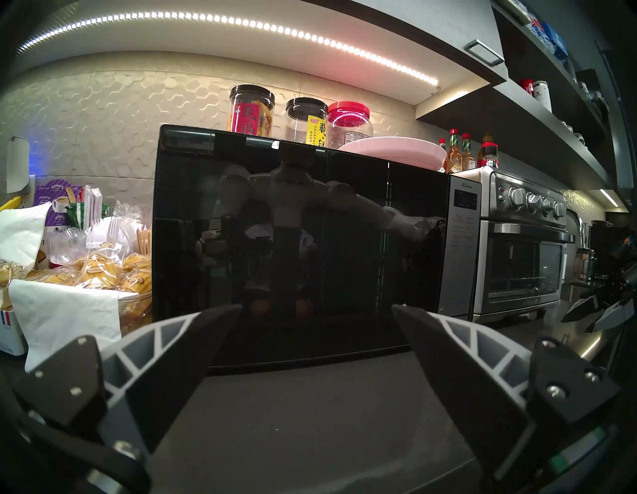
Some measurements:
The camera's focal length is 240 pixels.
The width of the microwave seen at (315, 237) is 0.29 m.
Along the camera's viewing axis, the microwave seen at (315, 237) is 0.32 m out.
